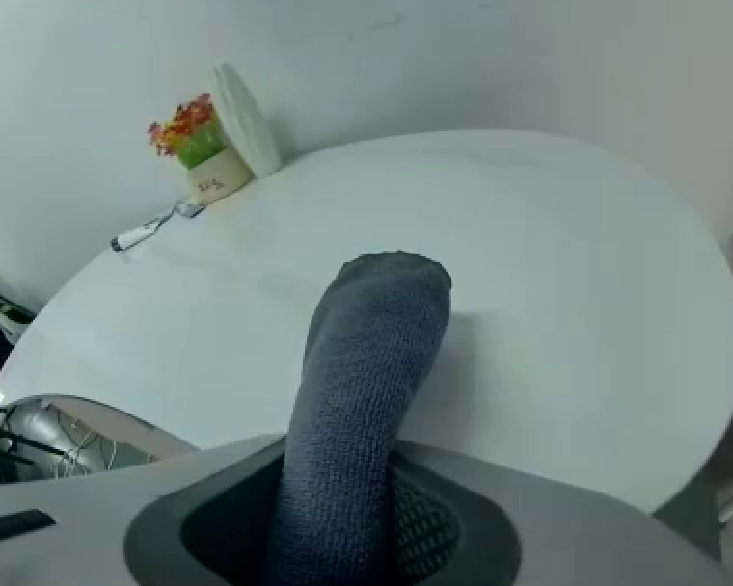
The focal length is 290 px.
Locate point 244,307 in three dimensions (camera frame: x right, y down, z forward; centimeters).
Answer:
(-9.6, 1.1, 21.6)

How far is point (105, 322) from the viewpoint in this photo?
29.6 cm

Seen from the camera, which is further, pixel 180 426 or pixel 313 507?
pixel 180 426

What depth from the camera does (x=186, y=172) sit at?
19.09 inches

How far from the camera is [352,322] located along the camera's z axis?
0.102 meters

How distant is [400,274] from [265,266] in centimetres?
17.0

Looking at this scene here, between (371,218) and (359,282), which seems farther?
(371,218)

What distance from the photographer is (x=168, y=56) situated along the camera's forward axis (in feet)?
1.330

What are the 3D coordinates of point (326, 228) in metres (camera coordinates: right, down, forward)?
(-0.037, -0.061, 0.270)

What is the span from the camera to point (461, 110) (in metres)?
0.442

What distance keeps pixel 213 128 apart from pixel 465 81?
443 millimetres

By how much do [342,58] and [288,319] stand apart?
0.461m

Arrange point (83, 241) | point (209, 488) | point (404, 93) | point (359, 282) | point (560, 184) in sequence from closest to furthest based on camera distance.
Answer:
1. point (209, 488)
2. point (359, 282)
3. point (560, 184)
4. point (404, 93)
5. point (83, 241)

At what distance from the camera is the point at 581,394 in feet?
0.339

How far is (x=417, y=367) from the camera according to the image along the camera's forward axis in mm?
100

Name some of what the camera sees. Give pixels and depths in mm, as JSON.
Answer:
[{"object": "cloth", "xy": [371, 369], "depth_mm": 93}, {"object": "table", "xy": [537, 311], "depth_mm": 138}]

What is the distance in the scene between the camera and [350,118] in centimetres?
48.0

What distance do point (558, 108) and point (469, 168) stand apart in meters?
0.316
